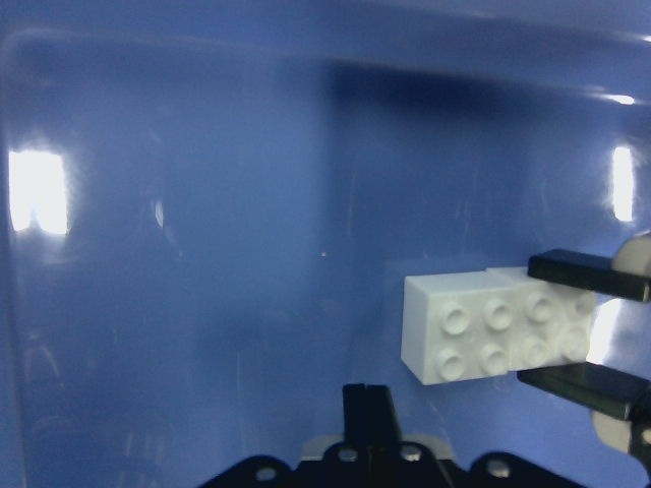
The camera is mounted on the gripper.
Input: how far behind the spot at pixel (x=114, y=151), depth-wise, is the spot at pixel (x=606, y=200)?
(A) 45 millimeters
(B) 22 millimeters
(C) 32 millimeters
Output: (A) 45 millimeters
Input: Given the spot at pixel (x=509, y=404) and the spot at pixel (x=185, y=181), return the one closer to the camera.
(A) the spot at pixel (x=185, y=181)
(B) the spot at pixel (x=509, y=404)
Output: (A) the spot at pixel (x=185, y=181)
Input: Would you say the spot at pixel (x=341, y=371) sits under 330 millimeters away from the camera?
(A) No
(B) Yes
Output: (B) Yes
